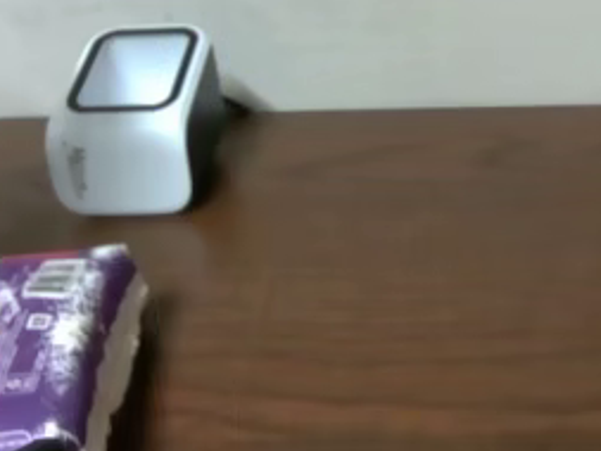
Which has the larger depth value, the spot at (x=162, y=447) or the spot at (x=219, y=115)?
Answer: spot at (x=219, y=115)
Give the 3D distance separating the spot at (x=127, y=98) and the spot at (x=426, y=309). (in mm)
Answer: 240
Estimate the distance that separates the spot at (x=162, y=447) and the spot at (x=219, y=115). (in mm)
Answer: 291
